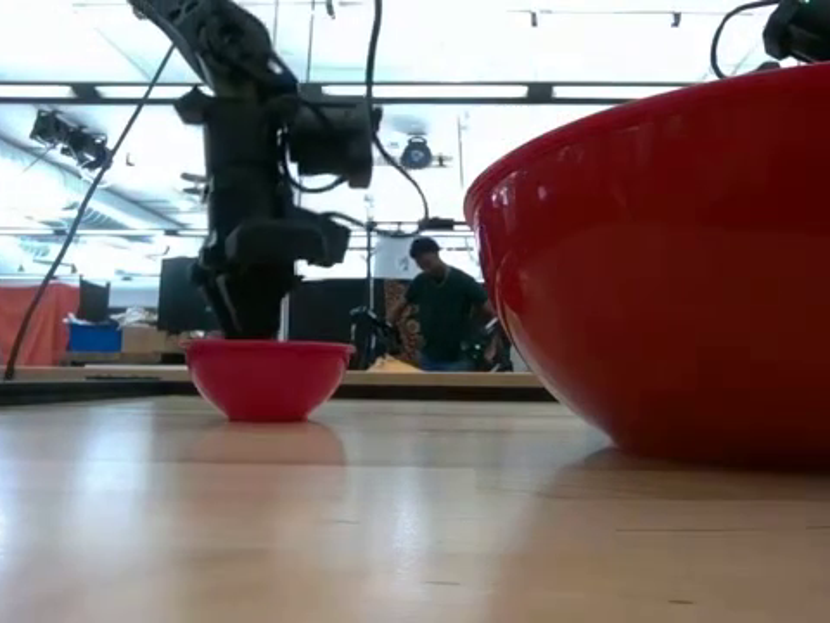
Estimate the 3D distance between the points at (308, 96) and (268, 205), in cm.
10.2
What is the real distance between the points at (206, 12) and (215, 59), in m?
0.04
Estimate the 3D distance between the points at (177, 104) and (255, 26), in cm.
8.4
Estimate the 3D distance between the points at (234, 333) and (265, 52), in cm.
22.0
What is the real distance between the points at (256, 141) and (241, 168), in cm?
2.6
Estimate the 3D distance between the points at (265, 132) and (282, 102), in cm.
3.8
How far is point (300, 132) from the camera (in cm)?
44.2
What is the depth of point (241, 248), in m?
0.36
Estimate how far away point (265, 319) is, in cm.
42.8
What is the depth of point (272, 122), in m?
0.45
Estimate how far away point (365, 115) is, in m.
0.46
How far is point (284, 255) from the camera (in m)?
0.38
